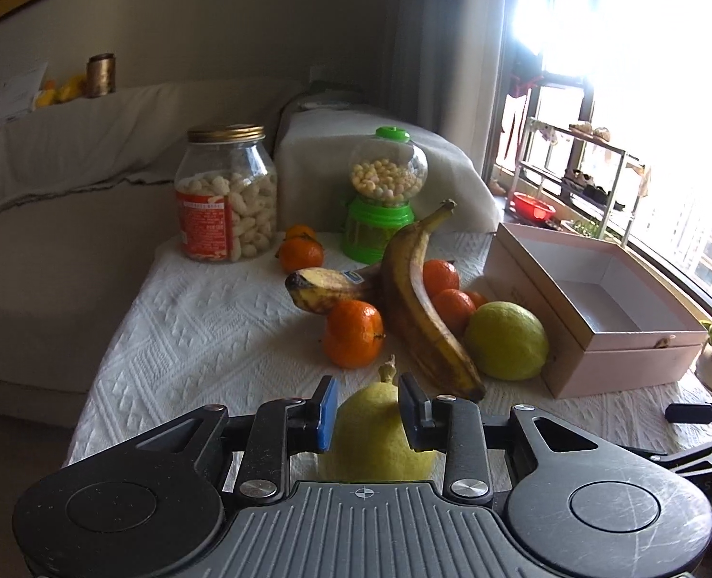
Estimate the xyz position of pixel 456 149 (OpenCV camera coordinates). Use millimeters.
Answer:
(133, -188, 441)

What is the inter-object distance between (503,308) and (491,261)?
14.8cm

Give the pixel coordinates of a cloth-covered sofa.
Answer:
[51, 164]

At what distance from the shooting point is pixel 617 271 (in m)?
0.380

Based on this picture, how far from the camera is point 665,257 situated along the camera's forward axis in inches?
59.91

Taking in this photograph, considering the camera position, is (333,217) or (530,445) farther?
(333,217)

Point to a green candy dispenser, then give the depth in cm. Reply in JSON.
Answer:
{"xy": [386, 198], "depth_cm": 36.4}

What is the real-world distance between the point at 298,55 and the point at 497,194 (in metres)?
2.278

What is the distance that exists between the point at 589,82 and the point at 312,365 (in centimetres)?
279.1

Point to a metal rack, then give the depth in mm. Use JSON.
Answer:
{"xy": [597, 174], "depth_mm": 1785}

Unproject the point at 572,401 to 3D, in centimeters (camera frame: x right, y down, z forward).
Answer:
(17.3, 8.9, 23.9)

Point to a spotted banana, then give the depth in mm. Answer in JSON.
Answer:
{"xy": [422, 303], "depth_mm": 264}

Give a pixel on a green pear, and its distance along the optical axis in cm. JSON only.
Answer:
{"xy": [506, 341], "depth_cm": 23.5}

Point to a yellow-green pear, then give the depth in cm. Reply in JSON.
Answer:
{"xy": [377, 437], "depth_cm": 12.6}

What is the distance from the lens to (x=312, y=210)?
425mm

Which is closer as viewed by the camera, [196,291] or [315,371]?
[315,371]

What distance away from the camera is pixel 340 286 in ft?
0.844

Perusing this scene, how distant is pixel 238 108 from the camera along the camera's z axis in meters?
0.854

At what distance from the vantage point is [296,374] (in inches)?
9.66

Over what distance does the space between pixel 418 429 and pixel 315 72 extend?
1.198 metres

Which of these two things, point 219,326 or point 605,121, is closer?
point 219,326

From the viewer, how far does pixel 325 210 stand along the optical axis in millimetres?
427

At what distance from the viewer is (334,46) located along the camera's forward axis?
0.985 meters
